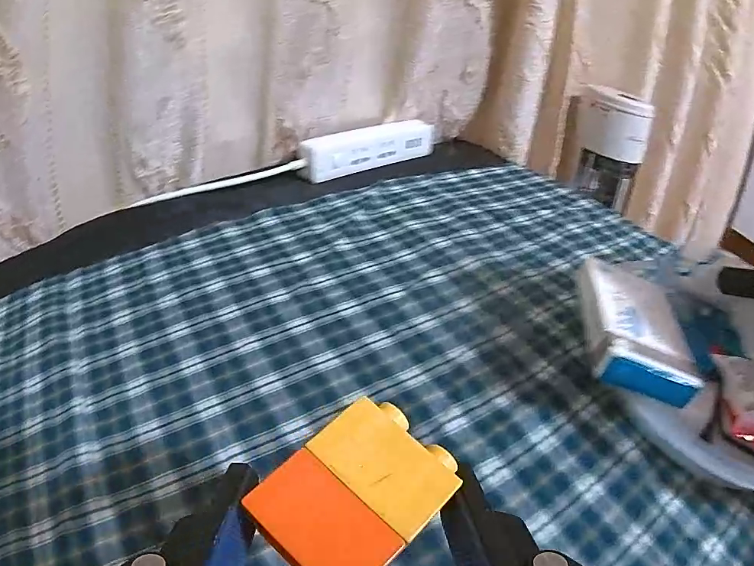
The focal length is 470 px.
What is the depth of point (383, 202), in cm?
46.5
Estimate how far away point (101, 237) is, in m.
0.412
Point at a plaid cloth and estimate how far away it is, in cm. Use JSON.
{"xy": [42, 436], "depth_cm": 23.8}
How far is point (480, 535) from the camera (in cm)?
8.8
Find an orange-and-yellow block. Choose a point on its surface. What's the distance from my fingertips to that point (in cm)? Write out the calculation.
Where the fingertips would meet: pixel (353, 473), depth ≈ 13.1 cm
Orange-and-yellow block: pixel (356, 495), depth ≈ 9.8 cm
Forward = object depth - fingertip depth = 9.8 - 13.1 = -3.3 cm
Right of the fingertips ≈ 0.1 cm
Down from the fingertips ≈ -0.4 cm
Total distance = √(forward² + right² + down²) = √((-3.3)² + 0.1² + (-0.4)²) = 3.3 cm
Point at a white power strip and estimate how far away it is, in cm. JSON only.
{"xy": [343, 153], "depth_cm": 50.5}
